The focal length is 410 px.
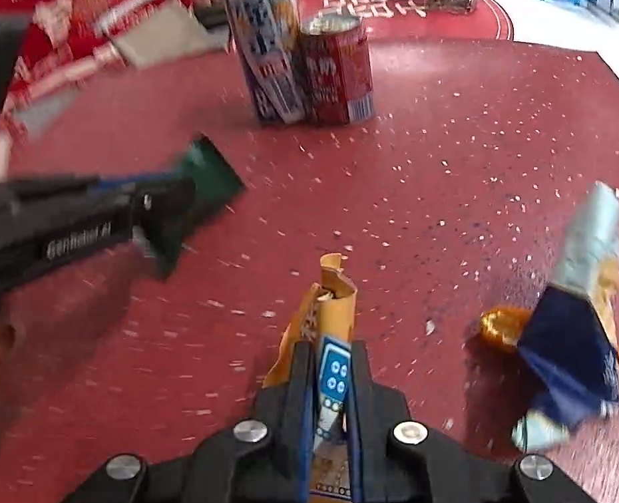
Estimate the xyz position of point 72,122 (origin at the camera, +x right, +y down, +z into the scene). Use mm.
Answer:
(-335, -181, 489)

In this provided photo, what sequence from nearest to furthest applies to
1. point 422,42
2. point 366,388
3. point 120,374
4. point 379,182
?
point 366,388
point 120,374
point 379,182
point 422,42

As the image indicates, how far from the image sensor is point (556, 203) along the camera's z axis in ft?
0.771

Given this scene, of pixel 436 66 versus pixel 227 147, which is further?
pixel 436 66

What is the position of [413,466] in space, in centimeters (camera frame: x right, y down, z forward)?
(2.0, 4.3, 7.2)

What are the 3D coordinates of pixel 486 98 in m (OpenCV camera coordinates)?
(0.160, -0.139, 0.329)

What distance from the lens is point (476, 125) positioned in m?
0.304

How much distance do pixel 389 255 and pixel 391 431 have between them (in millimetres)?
160

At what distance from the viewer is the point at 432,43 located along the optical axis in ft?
1.401

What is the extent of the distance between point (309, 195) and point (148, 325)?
13.6 centimetres

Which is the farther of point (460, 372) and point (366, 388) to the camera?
point (460, 372)

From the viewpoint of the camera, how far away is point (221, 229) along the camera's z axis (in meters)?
0.275

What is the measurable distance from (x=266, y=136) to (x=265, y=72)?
0.185ft

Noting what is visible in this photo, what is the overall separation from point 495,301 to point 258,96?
0.249 metres

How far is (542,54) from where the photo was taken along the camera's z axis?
14.96 inches

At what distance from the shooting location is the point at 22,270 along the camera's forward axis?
0.413ft

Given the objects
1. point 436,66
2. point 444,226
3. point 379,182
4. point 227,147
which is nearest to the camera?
point 444,226

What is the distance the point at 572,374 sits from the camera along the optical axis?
0.462 feet

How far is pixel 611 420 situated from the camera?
0.142 metres

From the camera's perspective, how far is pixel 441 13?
80.7 cm

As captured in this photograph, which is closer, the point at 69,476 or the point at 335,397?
the point at 335,397

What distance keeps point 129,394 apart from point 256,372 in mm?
75

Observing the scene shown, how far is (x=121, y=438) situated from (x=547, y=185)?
1.009ft
